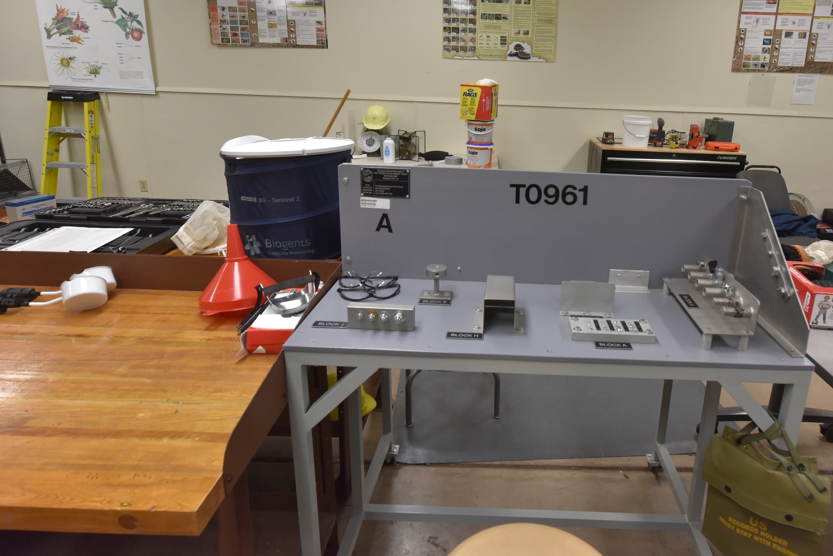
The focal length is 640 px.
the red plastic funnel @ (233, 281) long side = 0.2 meters
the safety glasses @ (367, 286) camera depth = 1.6 meters
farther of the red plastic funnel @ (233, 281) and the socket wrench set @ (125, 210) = the socket wrench set
